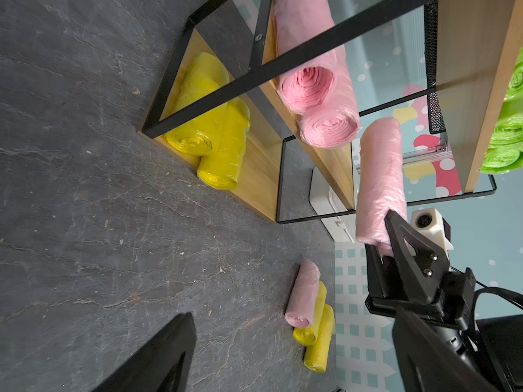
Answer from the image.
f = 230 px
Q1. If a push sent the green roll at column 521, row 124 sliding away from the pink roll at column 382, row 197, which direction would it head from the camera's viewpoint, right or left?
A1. right

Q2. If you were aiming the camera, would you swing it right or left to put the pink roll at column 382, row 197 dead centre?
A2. right

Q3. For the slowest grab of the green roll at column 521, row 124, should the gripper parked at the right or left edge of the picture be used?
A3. left

